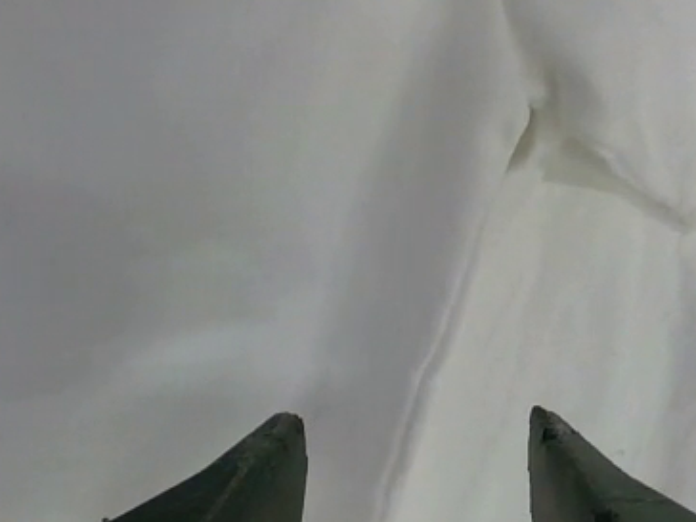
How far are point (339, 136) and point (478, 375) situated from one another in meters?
0.075

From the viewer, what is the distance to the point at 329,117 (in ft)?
0.546

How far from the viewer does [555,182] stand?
18.7 centimetres

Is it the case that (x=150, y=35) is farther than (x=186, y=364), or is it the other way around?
(x=186, y=364)

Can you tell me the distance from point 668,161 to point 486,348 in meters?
0.070

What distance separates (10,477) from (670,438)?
7.37 inches

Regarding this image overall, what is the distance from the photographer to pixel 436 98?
172 mm

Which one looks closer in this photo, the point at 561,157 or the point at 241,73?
the point at 241,73

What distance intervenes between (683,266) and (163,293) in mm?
143

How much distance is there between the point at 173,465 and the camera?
182 mm

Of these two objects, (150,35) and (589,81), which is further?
(589,81)

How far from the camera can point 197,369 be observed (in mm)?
176

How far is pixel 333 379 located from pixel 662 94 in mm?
111

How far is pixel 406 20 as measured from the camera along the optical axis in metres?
0.165

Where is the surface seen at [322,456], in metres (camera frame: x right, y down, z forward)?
(-0.007, 0.051, 0.193)

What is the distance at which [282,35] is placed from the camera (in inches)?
6.24

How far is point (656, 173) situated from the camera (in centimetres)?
19.6

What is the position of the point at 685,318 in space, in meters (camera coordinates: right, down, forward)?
(0.100, 0.017, 0.214)

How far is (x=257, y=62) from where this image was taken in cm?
15.9

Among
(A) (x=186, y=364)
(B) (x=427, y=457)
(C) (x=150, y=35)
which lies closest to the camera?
(C) (x=150, y=35)

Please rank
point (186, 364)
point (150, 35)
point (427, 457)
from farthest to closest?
point (427, 457), point (186, 364), point (150, 35)

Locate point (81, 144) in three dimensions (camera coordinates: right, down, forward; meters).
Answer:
(-0.052, -0.023, 0.155)
